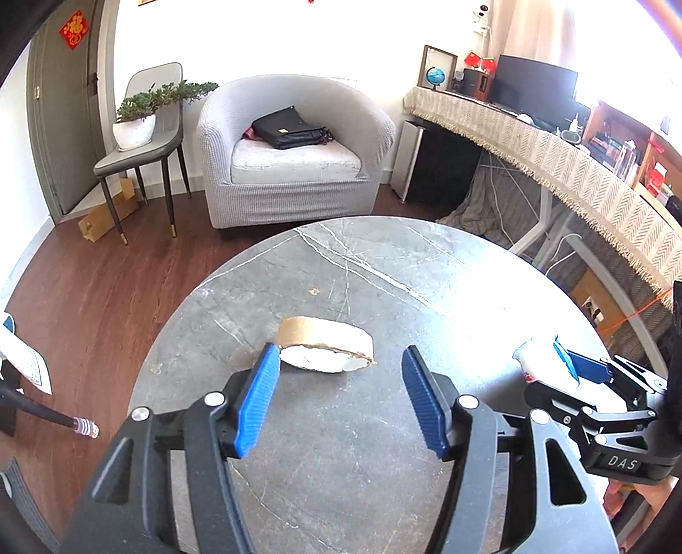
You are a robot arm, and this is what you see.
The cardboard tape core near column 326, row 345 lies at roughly 140 millimetres from the camera.
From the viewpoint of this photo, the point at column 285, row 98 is 1035 millimetres away.
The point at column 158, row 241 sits 1008 millimetres from the camera.
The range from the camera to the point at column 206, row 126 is 622 millimetres.
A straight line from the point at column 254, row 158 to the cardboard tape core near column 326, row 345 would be 873 millimetres long.
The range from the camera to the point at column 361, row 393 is 157 millimetres.
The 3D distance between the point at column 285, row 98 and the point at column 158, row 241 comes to 918 millimetres.
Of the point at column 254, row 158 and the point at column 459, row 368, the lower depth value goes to the point at column 459, row 368.
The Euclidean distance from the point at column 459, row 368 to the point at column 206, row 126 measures 861 millimetres.
